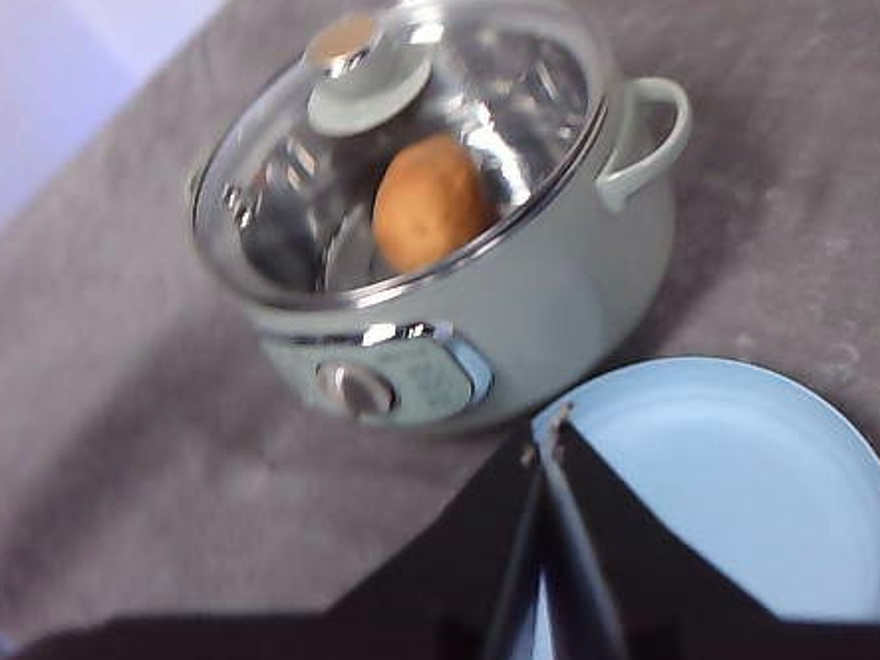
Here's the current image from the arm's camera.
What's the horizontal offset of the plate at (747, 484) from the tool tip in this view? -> Right 0.095 meters.
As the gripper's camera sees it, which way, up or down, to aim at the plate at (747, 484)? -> Down.
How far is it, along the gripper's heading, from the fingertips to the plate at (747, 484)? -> ~0.238 meters.
